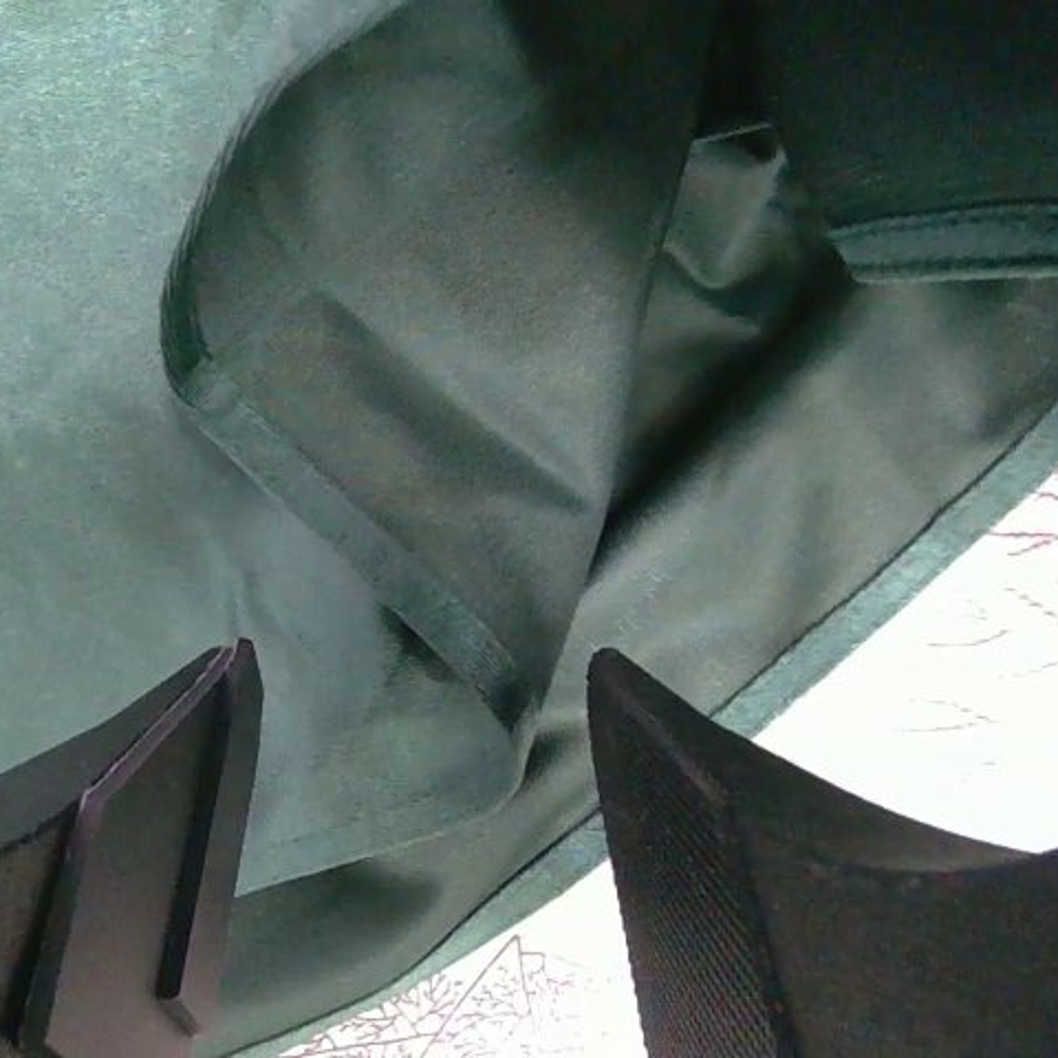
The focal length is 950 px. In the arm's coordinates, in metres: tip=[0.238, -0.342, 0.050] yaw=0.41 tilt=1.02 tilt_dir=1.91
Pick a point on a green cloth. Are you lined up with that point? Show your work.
Green cloth: pixel (84, 340)
Spot straight below the gripper: (402, 661)
Gap right in the picture: about -0.063 m
Gap up in the picture: about 0.063 m
Picture right, in the arm's axes = (cos(yaw), sin(yaw)) = (cos(0.41), sin(0.41)) = (0.917, 0.399)
Picture up, in the arm's axes = (-sin(yaw), cos(yaw)) = (-0.399, 0.917)
Move = gap right * picture right + gap up * picture up = -0.063 * (0.917, 0.399) + 0.063 * (-0.399, 0.917) = (-0.083, 0.033) m
New position = tip + move = (0.238, -0.342) + (-0.083, 0.033) = (0.155, -0.309) m
Length of the move = sqrt((-0.083)^2 + 0.033^2) = 0.089 m
Lined up (within 0.02 m)? 0.089 >= 0.02, so no
